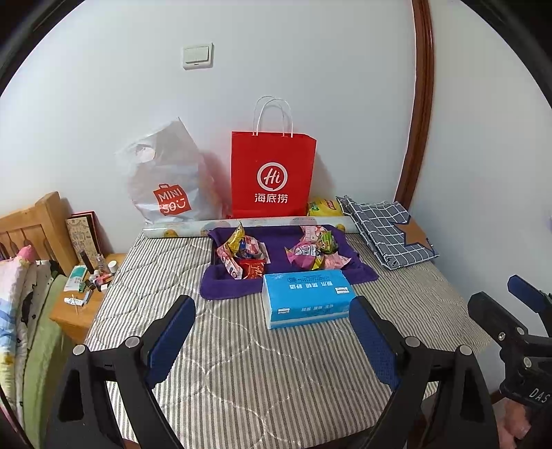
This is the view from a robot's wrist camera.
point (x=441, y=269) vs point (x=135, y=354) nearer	point (x=135, y=354)
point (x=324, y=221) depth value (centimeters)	62
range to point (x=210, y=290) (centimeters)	38
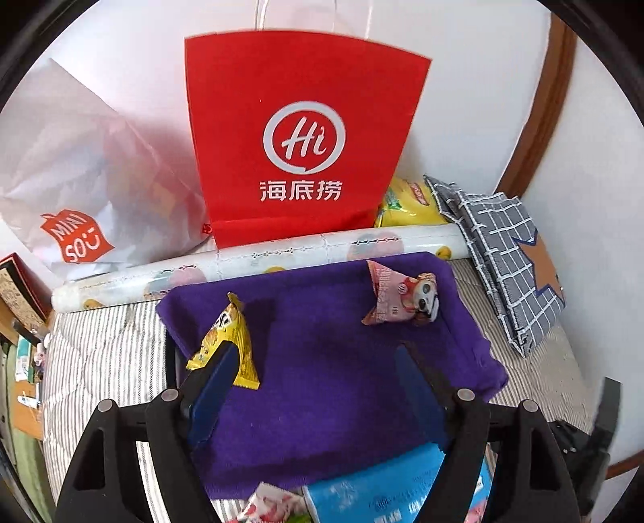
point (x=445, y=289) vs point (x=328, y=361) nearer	point (x=328, y=361)
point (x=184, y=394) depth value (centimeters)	7
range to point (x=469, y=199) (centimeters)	39
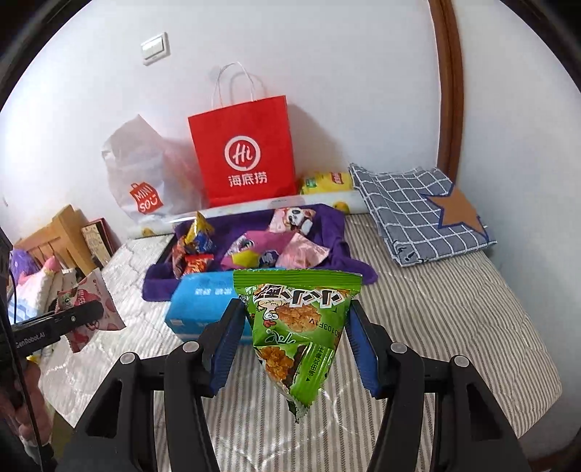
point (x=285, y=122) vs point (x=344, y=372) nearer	point (x=344, y=372)
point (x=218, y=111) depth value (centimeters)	40
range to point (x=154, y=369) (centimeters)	6
